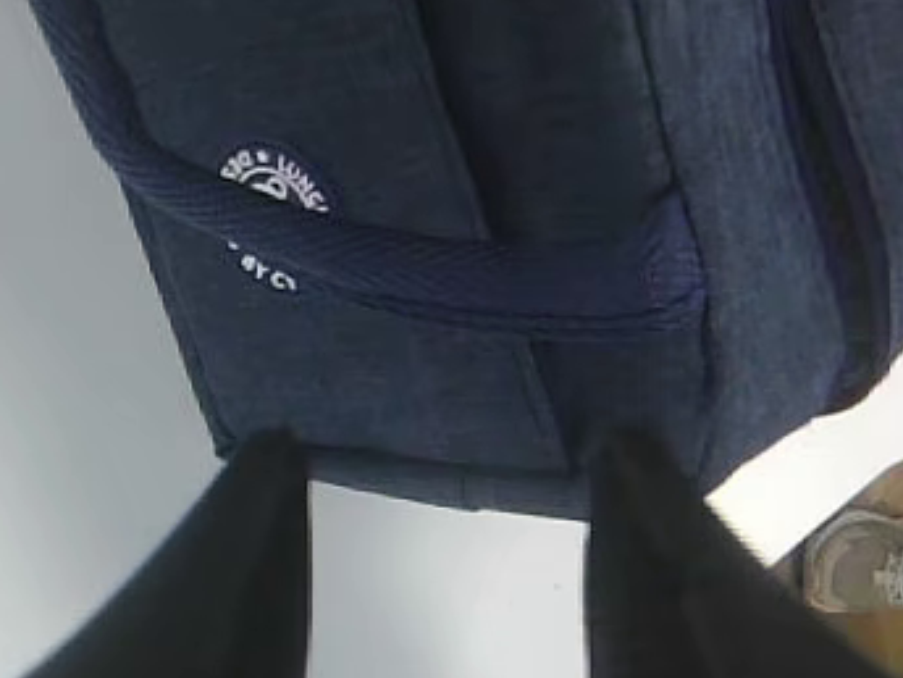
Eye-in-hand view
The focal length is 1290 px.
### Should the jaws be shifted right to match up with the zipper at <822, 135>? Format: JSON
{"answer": true}

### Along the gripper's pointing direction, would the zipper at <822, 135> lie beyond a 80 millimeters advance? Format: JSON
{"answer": true}

